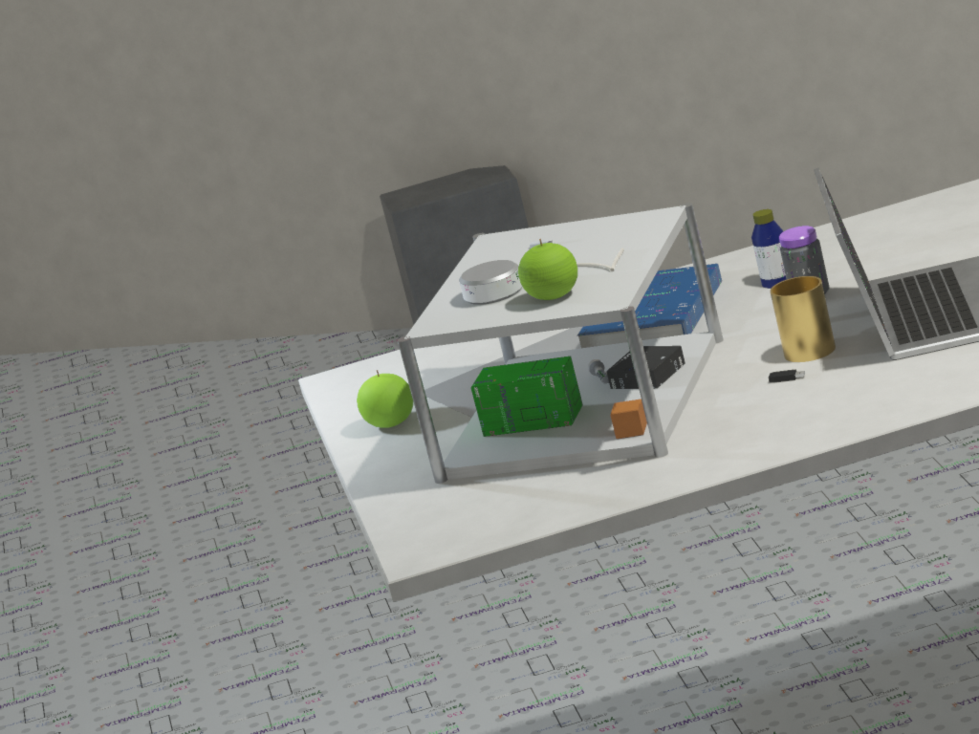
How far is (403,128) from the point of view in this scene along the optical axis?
299.45 inches

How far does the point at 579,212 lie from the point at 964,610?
2123 millimetres

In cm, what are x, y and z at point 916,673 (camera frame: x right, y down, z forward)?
(74.7, 53.6, 545.7)

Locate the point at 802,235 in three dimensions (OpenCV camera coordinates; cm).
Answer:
(46.2, -19.4, 460.5)

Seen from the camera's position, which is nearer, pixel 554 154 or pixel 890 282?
pixel 890 282

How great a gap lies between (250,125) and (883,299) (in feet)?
11.505

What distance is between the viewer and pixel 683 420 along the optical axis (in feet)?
14.135

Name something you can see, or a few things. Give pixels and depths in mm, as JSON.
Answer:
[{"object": "bottle", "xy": [768, 248], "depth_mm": 4699}]

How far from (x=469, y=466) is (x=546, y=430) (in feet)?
0.425

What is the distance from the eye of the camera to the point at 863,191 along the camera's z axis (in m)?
7.154

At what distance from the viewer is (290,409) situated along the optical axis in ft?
24.579

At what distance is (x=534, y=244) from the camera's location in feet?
14.674

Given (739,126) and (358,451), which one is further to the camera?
(739,126)

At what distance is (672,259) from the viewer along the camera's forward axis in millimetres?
7441

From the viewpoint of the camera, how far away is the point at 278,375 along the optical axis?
774.6cm

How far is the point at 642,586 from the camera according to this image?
19.904 ft

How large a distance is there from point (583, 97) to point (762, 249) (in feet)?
8.870

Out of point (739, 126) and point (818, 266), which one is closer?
point (818, 266)
